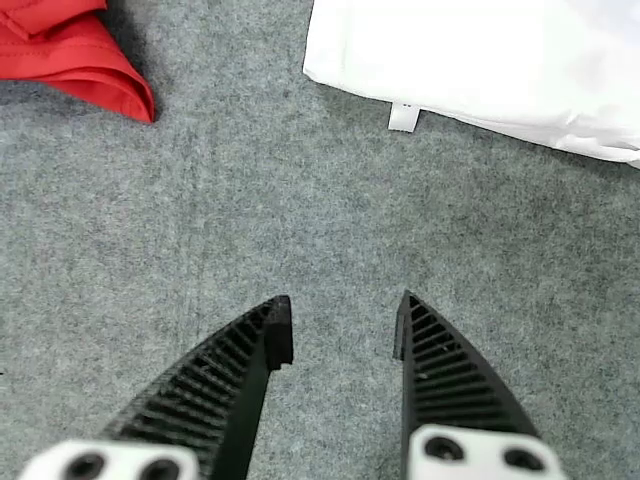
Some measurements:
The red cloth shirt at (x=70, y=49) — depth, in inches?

8.8 inches from the camera.

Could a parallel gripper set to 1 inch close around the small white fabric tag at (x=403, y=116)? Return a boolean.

true

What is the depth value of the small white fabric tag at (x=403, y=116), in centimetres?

Its depth is about 24.3 centimetres.

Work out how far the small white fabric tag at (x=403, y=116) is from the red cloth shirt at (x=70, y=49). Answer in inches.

~6.7 inches

